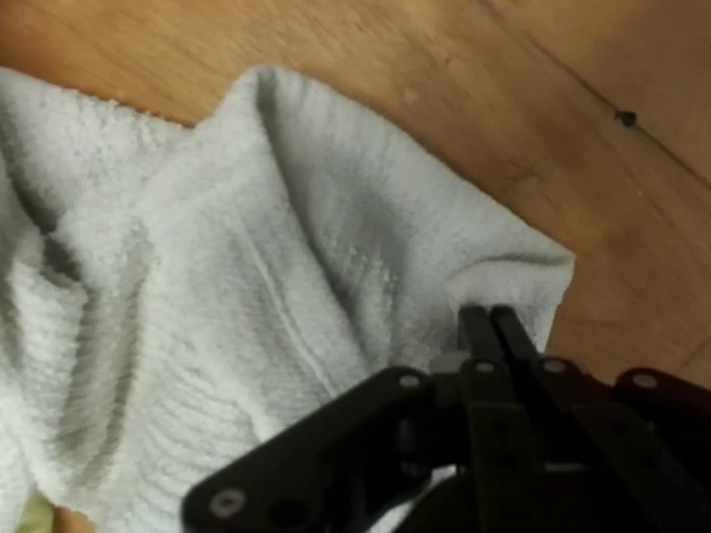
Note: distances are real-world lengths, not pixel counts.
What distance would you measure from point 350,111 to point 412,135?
0.074 ft

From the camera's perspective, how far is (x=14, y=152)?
179 millimetres

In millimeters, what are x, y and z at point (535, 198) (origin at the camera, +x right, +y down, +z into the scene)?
(57, -22, 170)

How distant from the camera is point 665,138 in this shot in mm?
161

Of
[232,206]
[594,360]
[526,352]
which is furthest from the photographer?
[594,360]

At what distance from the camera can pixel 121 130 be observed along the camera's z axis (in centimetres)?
17.6

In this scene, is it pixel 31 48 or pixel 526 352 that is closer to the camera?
pixel 526 352

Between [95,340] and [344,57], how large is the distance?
11.5 cm

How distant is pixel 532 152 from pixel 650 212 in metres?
0.042

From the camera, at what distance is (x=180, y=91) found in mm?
177

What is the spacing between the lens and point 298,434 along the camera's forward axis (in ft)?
0.337

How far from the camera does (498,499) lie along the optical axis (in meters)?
0.076

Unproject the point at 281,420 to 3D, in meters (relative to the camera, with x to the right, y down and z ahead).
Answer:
(-0.021, 0.044, 0.158)

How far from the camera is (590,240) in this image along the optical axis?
170 millimetres

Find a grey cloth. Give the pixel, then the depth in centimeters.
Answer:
(203, 258), 15.9 centimeters

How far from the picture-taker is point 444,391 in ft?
0.406

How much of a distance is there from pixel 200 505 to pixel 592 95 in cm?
15.1

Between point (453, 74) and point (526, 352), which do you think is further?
point (453, 74)
